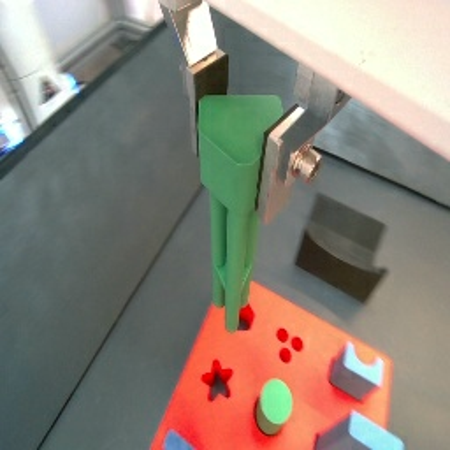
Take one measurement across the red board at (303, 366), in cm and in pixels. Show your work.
Physical span ~ 25.6 cm
Edge pixels: (185, 366), (391, 366)
Apparent span = 391 - 185 = 206 px
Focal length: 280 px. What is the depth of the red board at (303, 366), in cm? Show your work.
Distance = focal length * physical span / apparent span = 280 * 25.6 / 206 = 34.8 cm
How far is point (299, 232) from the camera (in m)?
0.497
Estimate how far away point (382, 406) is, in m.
0.318
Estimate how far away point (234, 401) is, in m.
0.324
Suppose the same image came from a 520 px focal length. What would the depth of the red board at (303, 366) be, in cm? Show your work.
Distance = focal length * physical span / apparent span = 520 * 25.6 / 206 = 64.6 cm
